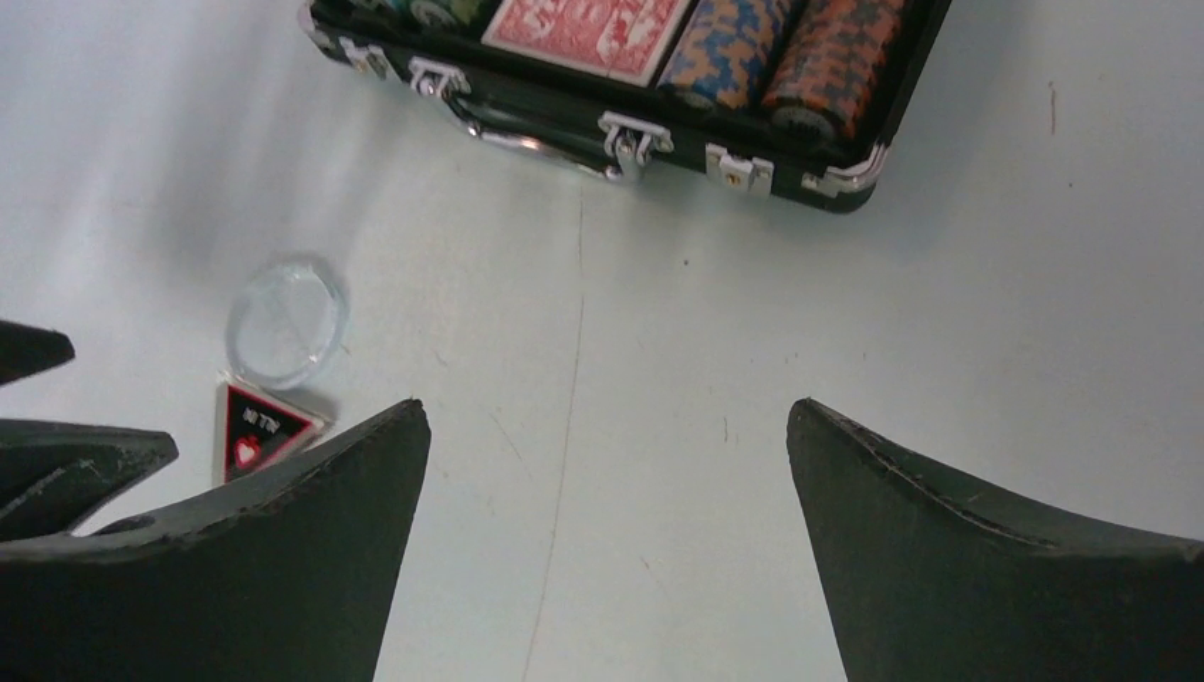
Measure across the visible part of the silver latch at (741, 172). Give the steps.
Actual span ≈ 2.7 cm
Edges: (705, 161), (771, 181)
Apparent span = sqrt((771 - 705)^2 + (181 - 161)^2) = 69 px
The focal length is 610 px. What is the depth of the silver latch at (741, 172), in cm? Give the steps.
Distance from the camera = focal length * actual span / apparent span = 610 * 2.7 / 69 = 23.9 cm
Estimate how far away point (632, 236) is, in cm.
28.4
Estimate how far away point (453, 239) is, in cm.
30.5
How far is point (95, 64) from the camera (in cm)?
40.1
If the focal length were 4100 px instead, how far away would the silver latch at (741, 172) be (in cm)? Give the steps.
Distance from the camera = focal length * actual span / apparent span = 4100 * 2.7 / 69 = 160.4 cm
